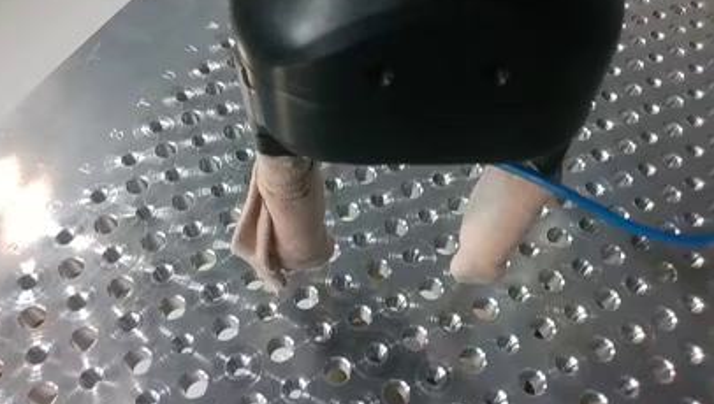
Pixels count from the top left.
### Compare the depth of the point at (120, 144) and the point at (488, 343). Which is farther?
point at (120, 144)

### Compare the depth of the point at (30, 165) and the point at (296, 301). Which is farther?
point at (30, 165)

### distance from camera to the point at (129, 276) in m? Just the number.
0.186

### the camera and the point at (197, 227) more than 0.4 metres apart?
Nope

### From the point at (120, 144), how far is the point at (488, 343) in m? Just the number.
0.163

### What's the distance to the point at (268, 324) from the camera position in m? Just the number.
0.178

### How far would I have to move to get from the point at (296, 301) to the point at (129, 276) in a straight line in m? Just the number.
0.058

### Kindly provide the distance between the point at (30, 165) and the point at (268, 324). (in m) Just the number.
0.117

